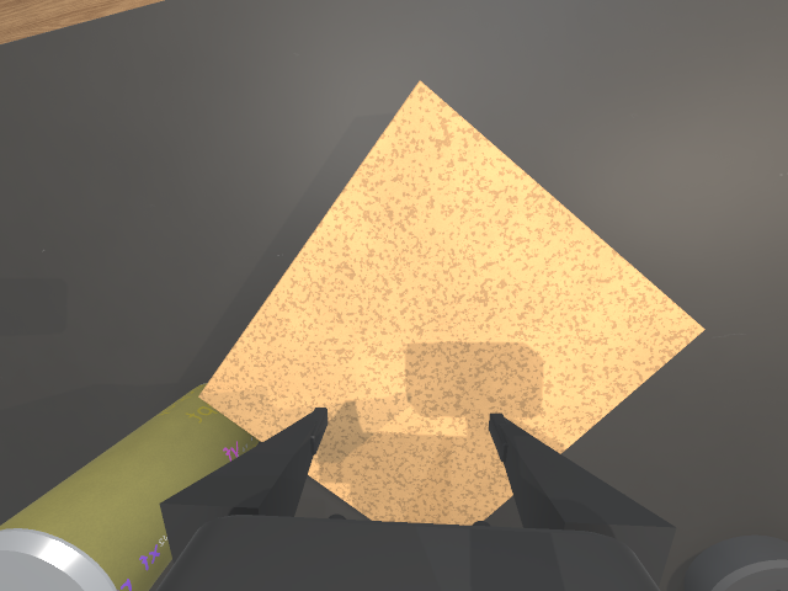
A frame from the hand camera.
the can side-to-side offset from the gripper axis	12.7 cm to the left
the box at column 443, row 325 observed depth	16.6 cm
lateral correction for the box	Right
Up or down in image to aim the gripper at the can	Down
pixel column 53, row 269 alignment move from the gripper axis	26.4 cm to the left / 5.5 cm up
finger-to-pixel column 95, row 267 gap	25.1 cm
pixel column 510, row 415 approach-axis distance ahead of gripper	3.7 cm
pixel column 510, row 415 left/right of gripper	Right
